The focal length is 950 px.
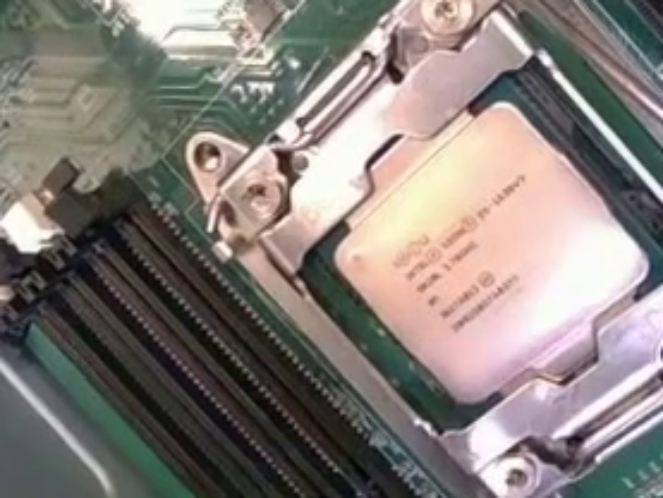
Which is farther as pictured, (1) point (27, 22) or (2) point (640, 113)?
(1) point (27, 22)

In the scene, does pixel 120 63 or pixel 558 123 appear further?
pixel 120 63

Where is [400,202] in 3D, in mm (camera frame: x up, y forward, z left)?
(8, 163, -12)

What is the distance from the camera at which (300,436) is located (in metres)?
0.188

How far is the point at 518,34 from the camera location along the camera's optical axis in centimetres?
15.2

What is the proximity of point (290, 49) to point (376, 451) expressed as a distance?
3.11 inches

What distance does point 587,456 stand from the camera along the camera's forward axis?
16.8 cm

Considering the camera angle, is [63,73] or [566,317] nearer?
[566,317]

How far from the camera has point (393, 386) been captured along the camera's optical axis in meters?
0.178

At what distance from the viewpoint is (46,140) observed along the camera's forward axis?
0.620 ft

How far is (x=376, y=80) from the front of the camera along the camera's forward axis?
6.34 inches

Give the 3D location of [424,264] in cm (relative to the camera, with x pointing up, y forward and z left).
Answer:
(-0.3, 16.5, -1.6)

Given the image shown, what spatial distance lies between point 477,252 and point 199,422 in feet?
0.231

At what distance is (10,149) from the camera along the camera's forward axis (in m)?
0.193

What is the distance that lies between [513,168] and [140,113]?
7.2 cm

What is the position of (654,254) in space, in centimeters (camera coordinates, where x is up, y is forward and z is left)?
(-0.1, 15.6, -5.3)

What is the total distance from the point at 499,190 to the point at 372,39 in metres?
0.033

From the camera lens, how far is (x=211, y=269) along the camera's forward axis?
7.33 inches

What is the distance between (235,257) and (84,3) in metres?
0.055

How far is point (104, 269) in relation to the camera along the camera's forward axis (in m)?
0.188

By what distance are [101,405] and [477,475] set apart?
8.1 cm
